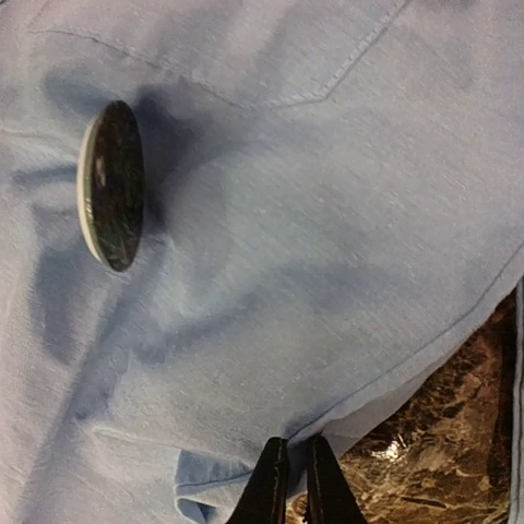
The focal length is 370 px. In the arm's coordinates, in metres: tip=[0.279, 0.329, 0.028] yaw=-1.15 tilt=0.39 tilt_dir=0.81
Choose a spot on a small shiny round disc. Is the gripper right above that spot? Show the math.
Small shiny round disc: at (111, 161)
Spot straight below the gripper: (302, 436)
Offset right in the image ≈ -0.041 m
Offset up in the image ≈ 0.077 m
Image right, in the arm's axes = (cos(yaw), sin(yaw)) = (cos(-1.15), sin(-1.15)) = (0.408, -0.913)
Image up, in the arm's axes = (-sin(yaw), cos(yaw)) = (0.913, 0.408)
Move = offset right * image right + offset up * image up = -0.041 * (0.408, -0.913) + 0.077 * (0.913, 0.408) = (0.054, 0.069) m
Target = tip + move = (0.279, 0.329) + (0.054, 0.069) = (0.333, 0.398) m
Length of the move = sqrt(0.054^2 + 0.069^2) = 0.088 m
Lined up (within 0.02 m)? 0.088 >= 0.02, so no
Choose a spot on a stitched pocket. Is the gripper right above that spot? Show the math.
Stitched pocket: at (274, 54)
Spot straight below the gripper: (302, 436)
Offset right in the image ≈ -0.006 m
Offset up in the image ≈ 0.106 m
Image right, in the arm's axes = (cos(yaw), sin(yaw)) = (cos(-1.15), sin(-1.15)) = (0.408, -0.913)
Image up, in the arm's axes = (-sin(yaw), cos(yaw)) = (0.913, 0.408)
Move = offset right * image right + offset up * image up = -0.006 * (0.408, -0.913) + 0.106 * (0.913, 0.408) = (0.094, 0.049) m
Target = tip + move = (0.279, 0.329) + (0.094, 0.049) = (0.373, 0.378) m
Length of the move = sqrt(0.094^2 + 0.049^2) = 0.106 m
Lined up (within 0.02 m)? 0.106 >= 0.02, so no
